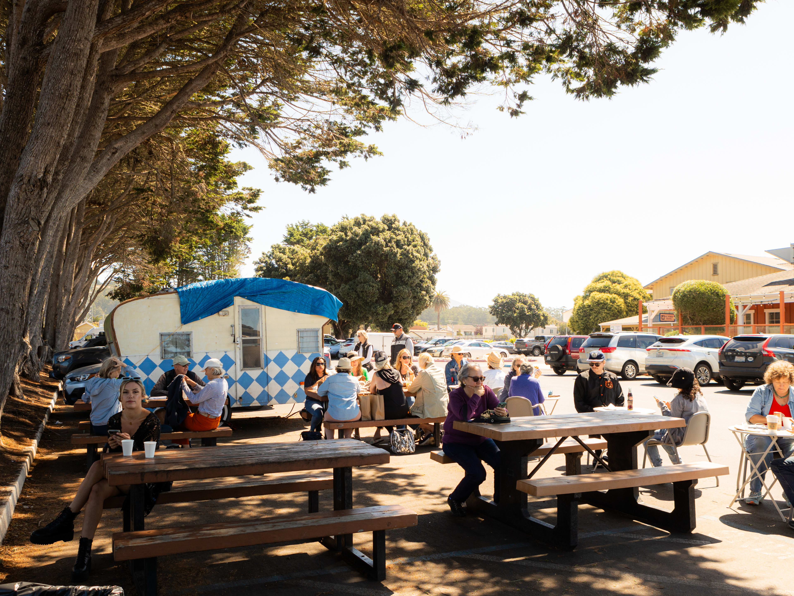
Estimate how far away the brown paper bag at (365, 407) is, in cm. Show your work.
Opposite edges: (364, 394), (365, 420)
Real size ≈ 39.5 cm
Apparent size = √((365 - 364)² + (420 - 394)²) = 26 px
Focal length ≈ 610 px
Depth = focal length · real size / apparent size = 610 · 39.5 / 26 = 926.7 cm
